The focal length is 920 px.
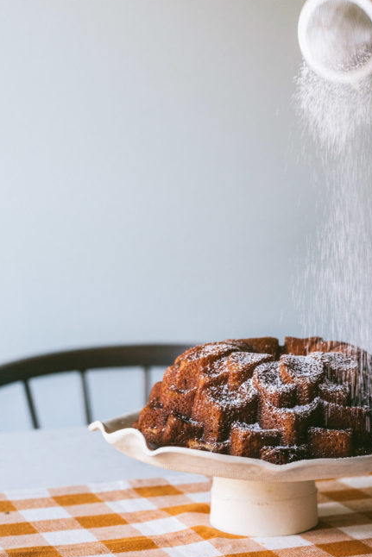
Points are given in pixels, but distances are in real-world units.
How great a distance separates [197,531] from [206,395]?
18 cm

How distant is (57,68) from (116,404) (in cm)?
98

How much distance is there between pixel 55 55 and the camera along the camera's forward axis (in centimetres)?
257

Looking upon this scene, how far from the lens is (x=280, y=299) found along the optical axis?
2.81 metres

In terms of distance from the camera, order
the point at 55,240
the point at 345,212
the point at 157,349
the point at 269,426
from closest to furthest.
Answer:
the point at 269,426, the point at 157,349, the point at 55,240, the point at 345,212

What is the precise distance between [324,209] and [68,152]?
813 mm

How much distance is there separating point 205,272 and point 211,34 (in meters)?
0.69

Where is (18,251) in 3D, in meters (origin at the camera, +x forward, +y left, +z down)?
(2.59, 0.47, -0.08)

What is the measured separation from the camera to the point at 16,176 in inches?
101

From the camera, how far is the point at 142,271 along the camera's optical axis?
8.81ft

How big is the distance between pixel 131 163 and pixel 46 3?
485mm

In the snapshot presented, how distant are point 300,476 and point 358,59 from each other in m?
0.53

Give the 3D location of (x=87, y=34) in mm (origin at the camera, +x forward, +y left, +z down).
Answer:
(2590, 272, -675)

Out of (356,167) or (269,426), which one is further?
(356,167)

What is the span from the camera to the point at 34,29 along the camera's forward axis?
255 centimetres

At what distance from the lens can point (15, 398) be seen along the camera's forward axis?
8.60ft

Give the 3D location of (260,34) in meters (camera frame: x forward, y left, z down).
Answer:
(2.73, -0.22, -0.72)

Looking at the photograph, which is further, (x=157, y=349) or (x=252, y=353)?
(x=157, y=349)

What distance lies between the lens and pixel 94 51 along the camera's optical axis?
2599 mm

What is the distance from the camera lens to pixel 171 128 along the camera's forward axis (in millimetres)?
2682

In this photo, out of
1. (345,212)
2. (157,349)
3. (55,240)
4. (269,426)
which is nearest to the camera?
(269,426)

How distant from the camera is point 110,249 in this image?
265 centimetres

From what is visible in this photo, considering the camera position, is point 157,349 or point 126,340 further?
point 126,340
